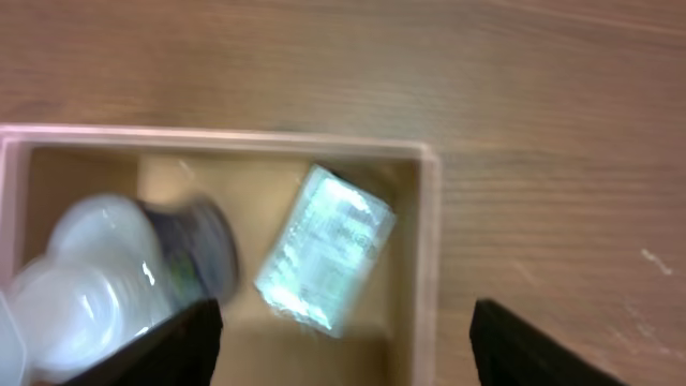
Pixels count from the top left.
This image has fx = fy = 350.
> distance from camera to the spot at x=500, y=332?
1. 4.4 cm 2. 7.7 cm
2
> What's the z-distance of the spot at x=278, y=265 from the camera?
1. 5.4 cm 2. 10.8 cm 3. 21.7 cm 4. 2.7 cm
3
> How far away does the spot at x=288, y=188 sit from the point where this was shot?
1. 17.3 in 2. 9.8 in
2
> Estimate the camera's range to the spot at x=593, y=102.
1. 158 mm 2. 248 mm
2
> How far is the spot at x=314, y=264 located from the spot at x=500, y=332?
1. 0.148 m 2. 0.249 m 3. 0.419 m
1
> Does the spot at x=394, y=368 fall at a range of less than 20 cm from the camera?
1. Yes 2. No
2
